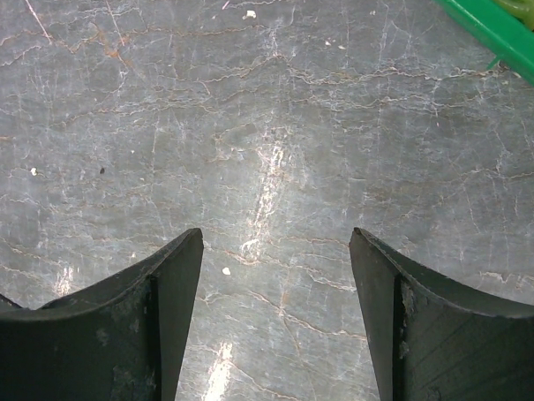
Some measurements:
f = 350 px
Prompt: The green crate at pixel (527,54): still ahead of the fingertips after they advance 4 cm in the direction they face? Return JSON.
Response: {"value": true}

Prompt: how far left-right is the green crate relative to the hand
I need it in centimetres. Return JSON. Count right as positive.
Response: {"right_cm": 11.2}

